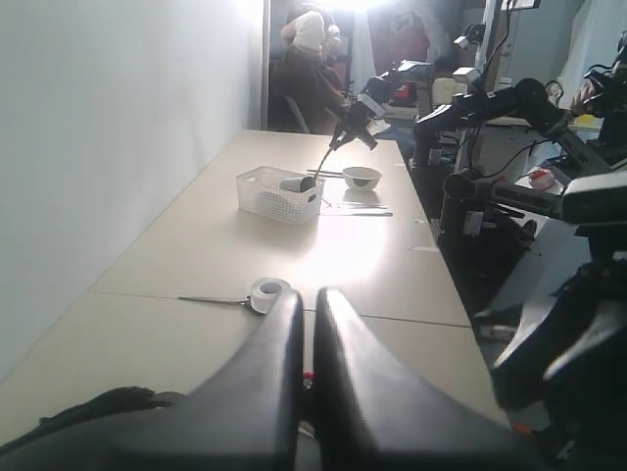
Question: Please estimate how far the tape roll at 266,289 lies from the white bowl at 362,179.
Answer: About 22.7 inches.

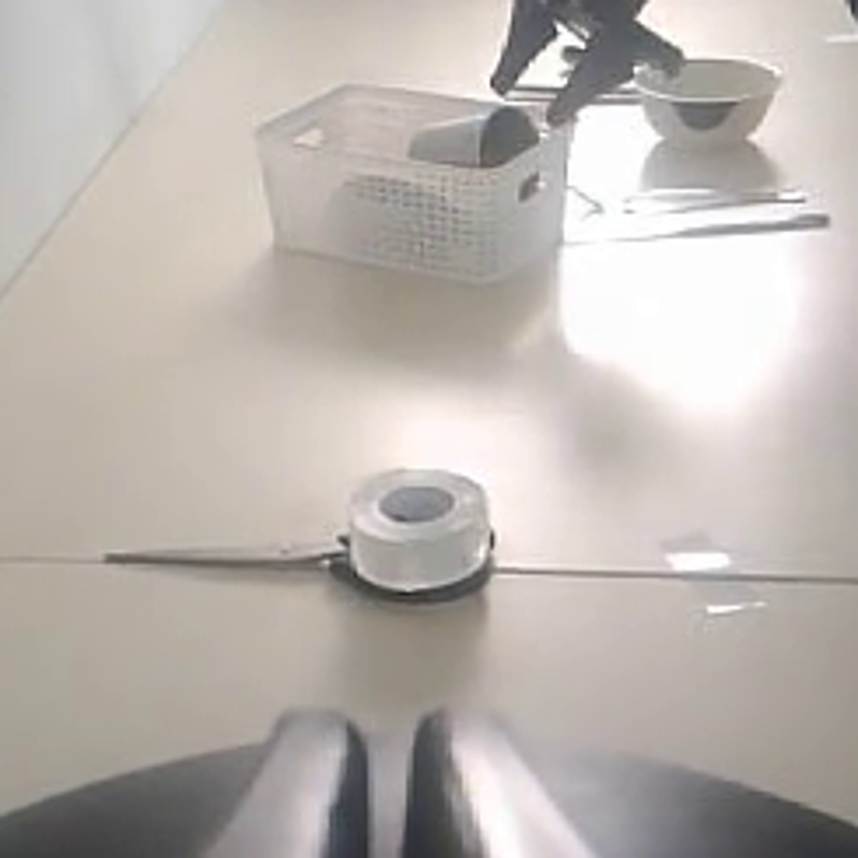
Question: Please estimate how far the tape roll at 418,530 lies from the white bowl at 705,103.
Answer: About 23.7 inches.

